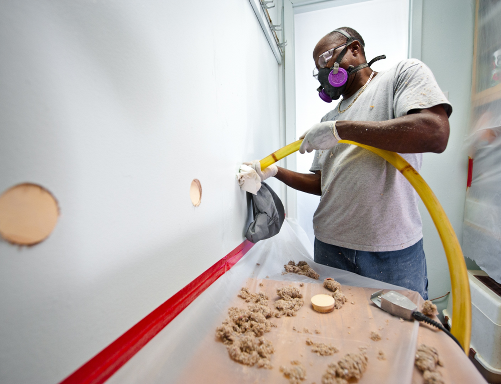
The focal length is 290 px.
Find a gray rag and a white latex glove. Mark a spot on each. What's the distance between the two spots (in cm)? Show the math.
Gray rag: pixel (265, 215), depth ≈ 115.5 cm
White latex glove: pixel (319, 137), depth ≈ 103.9 cm
Difference across the image ≈ 35.0 cm
Depth difference = 115.5 - 103.9 = 11.6 cm
Straight-line distance = sqrt(difference across the image^2 + depth difference^2) = sqrt(35.0^2 + 11.6^2) = 36.9 cm
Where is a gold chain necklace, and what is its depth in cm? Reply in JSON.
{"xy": [357, 95], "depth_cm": 119.6}
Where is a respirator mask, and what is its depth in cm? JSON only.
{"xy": [336, 72], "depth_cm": 118.9}
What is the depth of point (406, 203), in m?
1.08
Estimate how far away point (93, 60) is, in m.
0.53
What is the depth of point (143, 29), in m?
0.62
